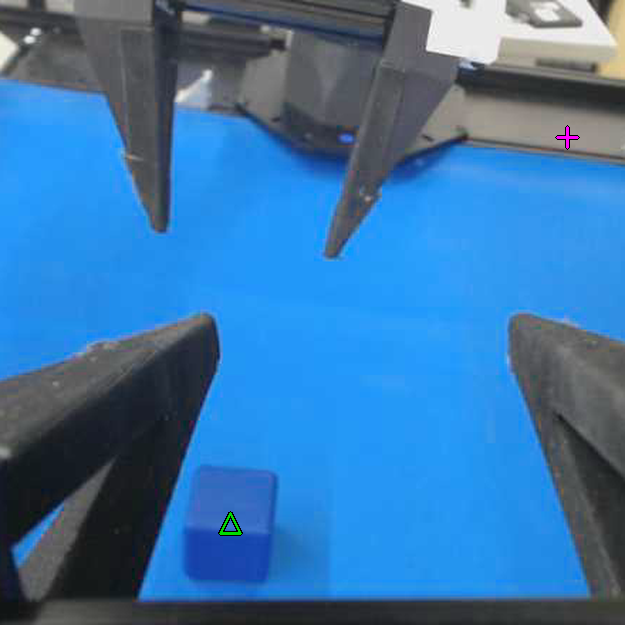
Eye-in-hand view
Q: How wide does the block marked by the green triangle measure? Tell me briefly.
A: Approximately 0.038m.
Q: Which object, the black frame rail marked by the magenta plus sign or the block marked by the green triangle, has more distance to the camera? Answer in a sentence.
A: The black frame rail lies farther out.
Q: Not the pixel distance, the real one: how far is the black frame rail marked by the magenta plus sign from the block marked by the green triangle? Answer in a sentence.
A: I get 0.532m.
